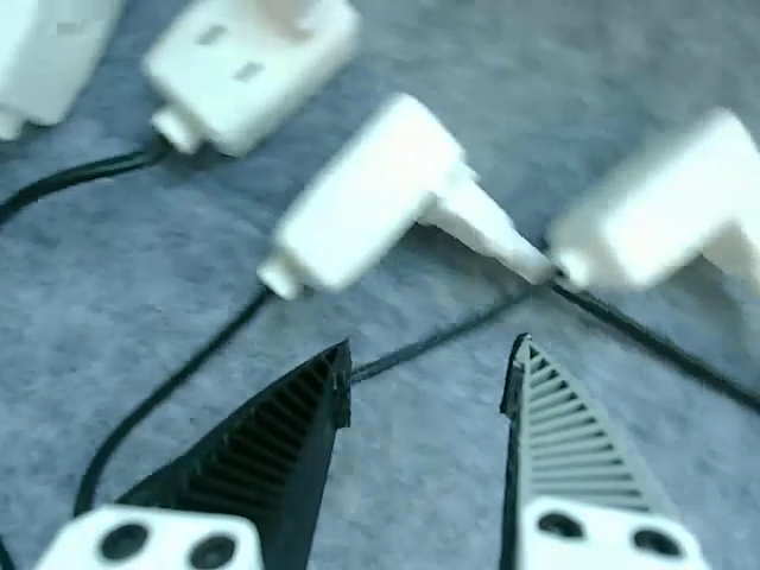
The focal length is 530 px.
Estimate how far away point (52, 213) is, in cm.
14.9
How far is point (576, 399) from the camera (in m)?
0.103
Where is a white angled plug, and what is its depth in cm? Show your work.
Location: (235, 64)
Edges: (150, 78), (330, 78)
Size in pixels = 330 - 150 = 180 px
Actual size ≈ 4.7 cm
Depth = focal length × actual size / size in pixels = 530 × 4.7 / 180 = 13.8 cm
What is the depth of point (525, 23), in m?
0.158
